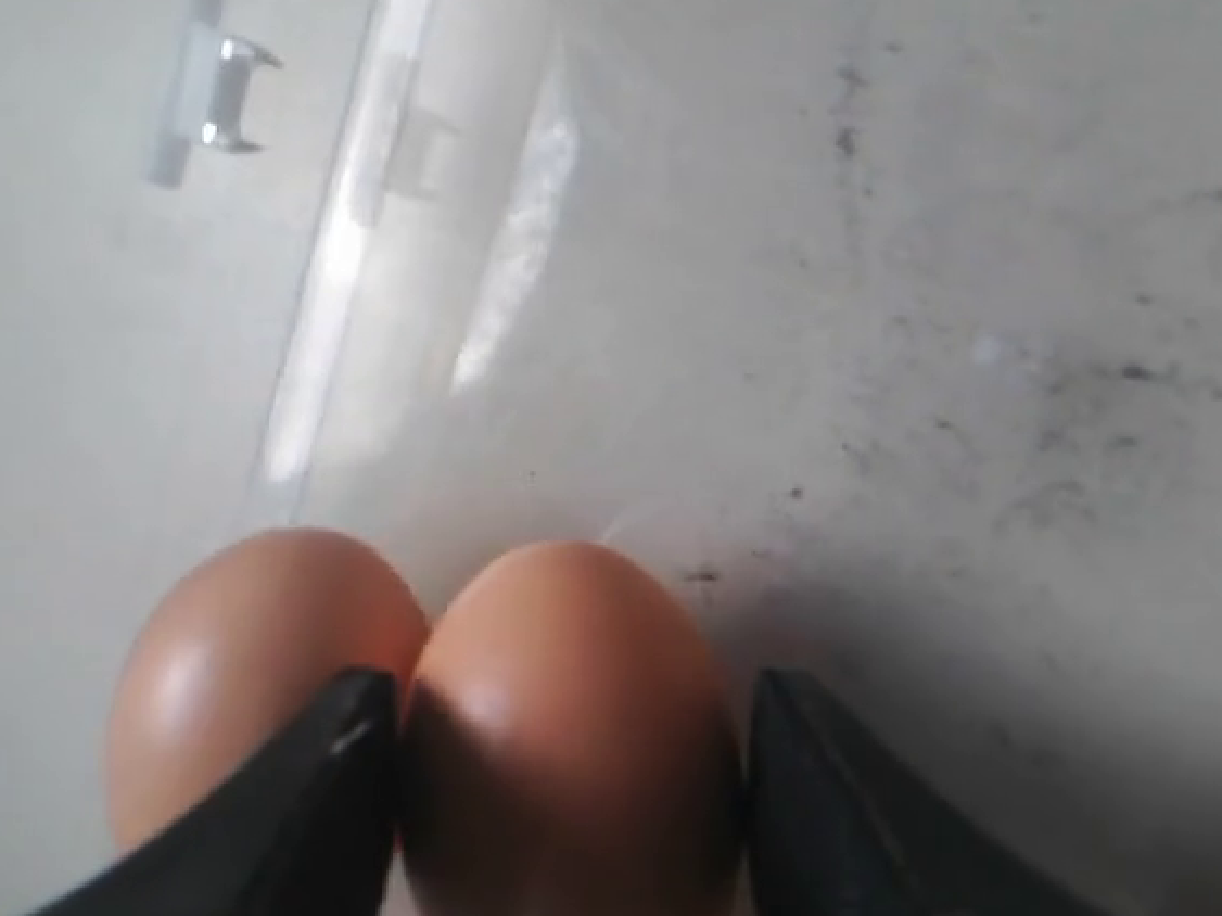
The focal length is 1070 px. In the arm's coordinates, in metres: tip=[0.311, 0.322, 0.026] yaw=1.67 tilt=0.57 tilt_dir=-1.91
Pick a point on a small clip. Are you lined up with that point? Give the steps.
Small clip: at (209, 96)
Where the gripper would land: (580, 743)
Offset right in the picture ≈ -0.094 m
Offset up in the picture ≈ 0.084 m
Picture right, in the arm's axes = (cos(yaw), sin(yaw)) = (cos(1.67), sin(1.67)) = (-0.099, 0.995)
Picture up, in the arm's axes = (-sin(yaw), cos(yaw)) = (-0.995, -0.099)
Move = offset right · picture right + offset up · picture up = -0.094 · (-0.099, 0.995) + 0.084 · (-0.995, -0.099) = (-0.074, -0.102) m
New position = tip + move = (0.311, 0.322) + (-0.074, -0.102) = (0.237, 0.220) m
Length of the move = √((-0.074)² + (-0.102)²) = 0.126 m
Lined up (within 0.02 m)? 0.126 ≥ 0.02, so no
